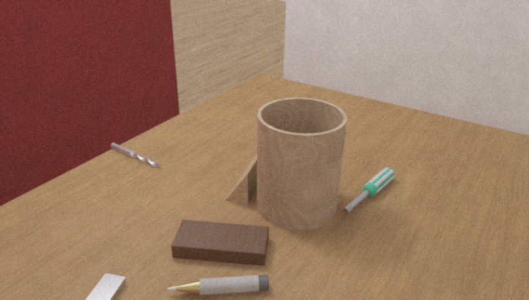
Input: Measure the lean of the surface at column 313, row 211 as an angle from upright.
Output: Roughly 0°
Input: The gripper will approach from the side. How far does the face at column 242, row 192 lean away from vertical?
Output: Roughly 0°
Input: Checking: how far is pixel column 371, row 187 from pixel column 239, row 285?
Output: Roughly 246 mm
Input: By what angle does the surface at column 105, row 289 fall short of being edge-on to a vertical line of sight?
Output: Roughly 90°
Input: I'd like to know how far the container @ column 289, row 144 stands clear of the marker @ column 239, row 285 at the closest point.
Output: Roughly 94 mm
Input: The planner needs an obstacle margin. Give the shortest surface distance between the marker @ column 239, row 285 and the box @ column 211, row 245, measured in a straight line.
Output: Roughly 24 mm
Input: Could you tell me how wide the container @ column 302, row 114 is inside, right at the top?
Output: Roughly 99 mm
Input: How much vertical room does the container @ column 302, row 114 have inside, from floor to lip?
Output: Roughly 125 mm
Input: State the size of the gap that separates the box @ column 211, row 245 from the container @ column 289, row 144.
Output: Roughly 26 mm
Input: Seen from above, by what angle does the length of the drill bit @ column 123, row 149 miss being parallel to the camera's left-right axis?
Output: Roughly 35°
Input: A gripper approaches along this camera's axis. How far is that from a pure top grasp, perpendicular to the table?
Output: Roughly 61°
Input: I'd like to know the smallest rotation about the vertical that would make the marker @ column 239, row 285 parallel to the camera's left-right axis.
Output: Roughly 6°
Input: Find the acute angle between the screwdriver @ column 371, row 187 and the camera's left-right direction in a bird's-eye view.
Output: Roughly 50°
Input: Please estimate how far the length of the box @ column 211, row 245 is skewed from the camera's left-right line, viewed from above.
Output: Roughly 6°
